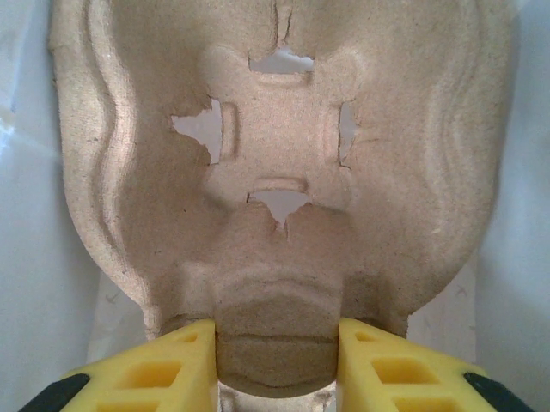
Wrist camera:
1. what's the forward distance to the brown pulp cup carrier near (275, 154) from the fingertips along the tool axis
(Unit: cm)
2.9 centimeters
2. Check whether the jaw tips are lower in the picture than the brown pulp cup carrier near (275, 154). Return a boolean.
true
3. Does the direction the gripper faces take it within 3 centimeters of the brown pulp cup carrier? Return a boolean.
false
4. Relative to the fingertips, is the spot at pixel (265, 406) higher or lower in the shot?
lower
